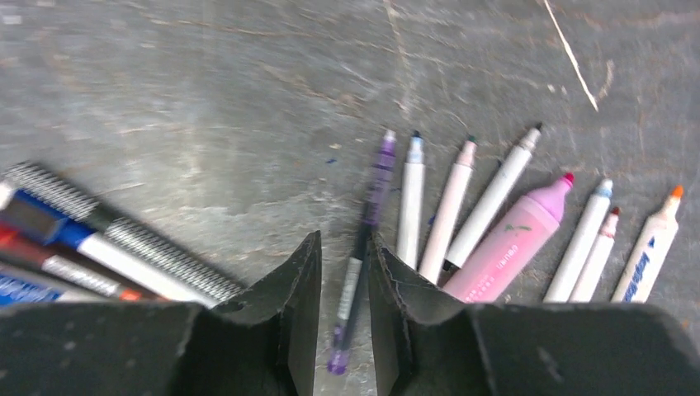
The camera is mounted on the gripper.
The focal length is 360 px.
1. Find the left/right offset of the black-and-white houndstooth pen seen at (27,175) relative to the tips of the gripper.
Left by 138 millimetres.
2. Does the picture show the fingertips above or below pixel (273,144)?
Below.
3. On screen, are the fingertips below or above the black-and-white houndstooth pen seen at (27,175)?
Below.
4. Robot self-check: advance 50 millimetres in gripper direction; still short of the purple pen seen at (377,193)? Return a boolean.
False
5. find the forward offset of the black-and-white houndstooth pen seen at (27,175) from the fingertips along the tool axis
Approximately 24 millimetres.
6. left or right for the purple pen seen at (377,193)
Right.
